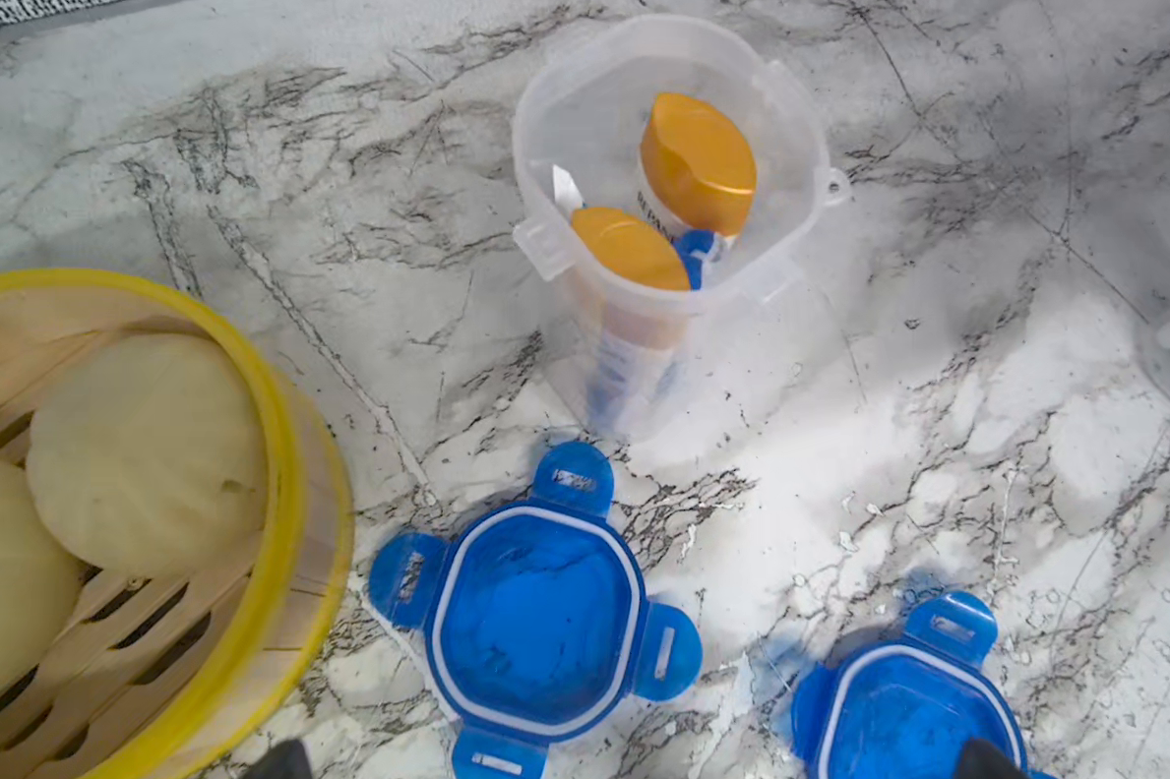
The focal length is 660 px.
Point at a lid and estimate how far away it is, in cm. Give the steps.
Position in the image: (696, 150)
Edge pixels: (639, 149), (756, 178)
Size in the image = sqrt((756 - 639)**2 + (178 - 149)**2) = 121 px
Real size ~ 3.5 cm
Distance = focal length * real size / size in the image = 660 * 3.5 / 121 = 19.1 cm
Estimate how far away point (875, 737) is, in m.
0.25
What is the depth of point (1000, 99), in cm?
35.7
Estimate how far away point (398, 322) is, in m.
0.29
